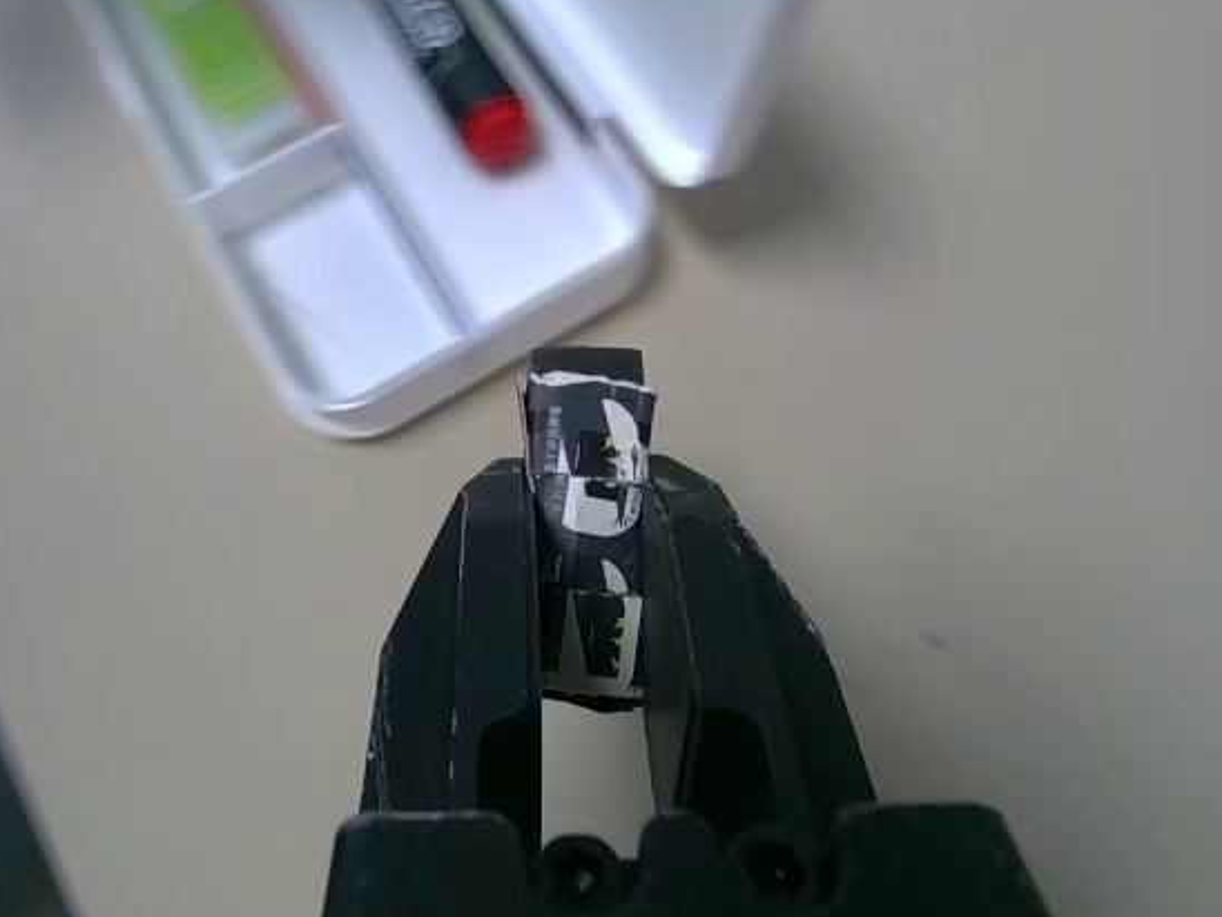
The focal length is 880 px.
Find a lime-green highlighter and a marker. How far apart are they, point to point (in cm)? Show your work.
Lime-green highlighter: pixel (217, 76), depth: about 20.0 cm
Marker: pixel (473, 94), depth: about 19.1 cm
Offset in the image plane: about 6.0 cm
Depth offset = 20.0 - 19.1 = 0.9 cm
Total distance = sqrt(offset in the image plane^2 + depth offset^2) = sqrt(6.0^2 + 0.9^2) = 6.1 cm
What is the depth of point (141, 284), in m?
0.21
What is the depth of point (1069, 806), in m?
0.16
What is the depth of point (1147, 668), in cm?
16.7
